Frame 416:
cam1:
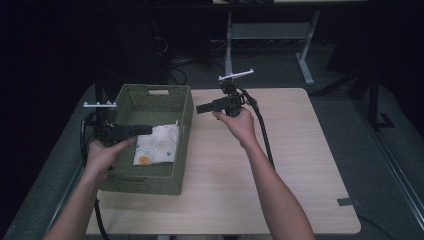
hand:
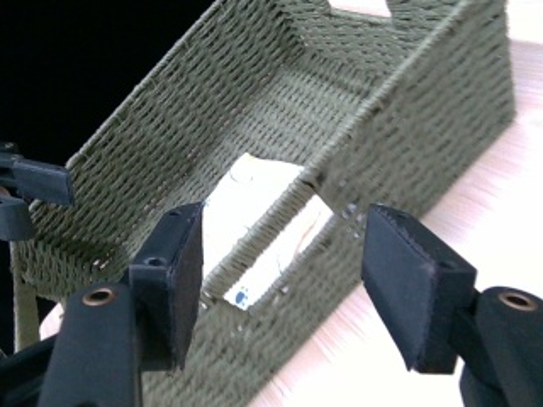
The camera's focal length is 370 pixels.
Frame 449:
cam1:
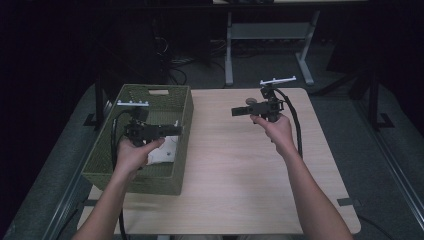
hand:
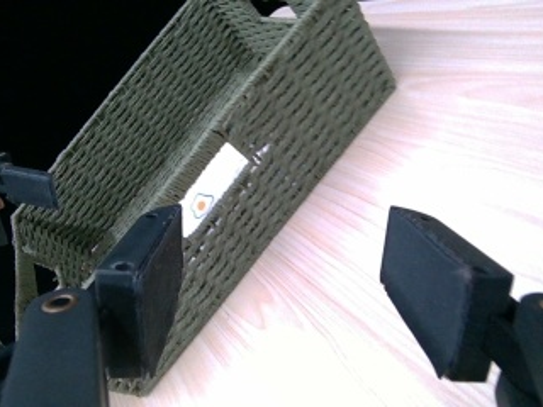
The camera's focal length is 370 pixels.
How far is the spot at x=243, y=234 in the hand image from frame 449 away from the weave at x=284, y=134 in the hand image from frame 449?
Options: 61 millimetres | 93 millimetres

93 millimetres

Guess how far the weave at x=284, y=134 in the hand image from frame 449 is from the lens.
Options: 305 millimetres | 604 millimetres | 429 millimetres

305 millimetres

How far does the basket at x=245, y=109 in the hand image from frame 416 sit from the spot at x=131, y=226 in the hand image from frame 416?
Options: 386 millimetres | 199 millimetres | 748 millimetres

199 millimetres

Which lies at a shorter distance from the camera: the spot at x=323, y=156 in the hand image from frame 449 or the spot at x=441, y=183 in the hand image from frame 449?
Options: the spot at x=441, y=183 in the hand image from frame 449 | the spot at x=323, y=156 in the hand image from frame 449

the spot at x=441, y=183 in the hand image from frame 449

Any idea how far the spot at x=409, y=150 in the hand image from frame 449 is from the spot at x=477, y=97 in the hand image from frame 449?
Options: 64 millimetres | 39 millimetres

64 millimetres

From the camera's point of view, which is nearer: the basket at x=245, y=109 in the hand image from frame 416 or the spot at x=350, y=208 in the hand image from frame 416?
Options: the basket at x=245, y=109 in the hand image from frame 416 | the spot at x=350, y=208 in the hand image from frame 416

the spot at x=350, y=208 in the hand image from frame 416

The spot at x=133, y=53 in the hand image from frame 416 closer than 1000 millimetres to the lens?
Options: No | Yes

Yes

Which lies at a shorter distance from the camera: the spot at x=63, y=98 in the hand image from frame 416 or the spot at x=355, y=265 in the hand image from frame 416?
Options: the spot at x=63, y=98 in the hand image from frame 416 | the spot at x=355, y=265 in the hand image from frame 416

the spot at x=355, y=265 in the hand image from frame 416

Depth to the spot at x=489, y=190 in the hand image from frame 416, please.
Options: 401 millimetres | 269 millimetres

269 millimetres

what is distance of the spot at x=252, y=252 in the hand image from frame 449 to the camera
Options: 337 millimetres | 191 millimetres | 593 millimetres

337 millimetres

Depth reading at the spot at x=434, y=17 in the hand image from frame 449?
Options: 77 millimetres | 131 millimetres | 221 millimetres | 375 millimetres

375 millimetres

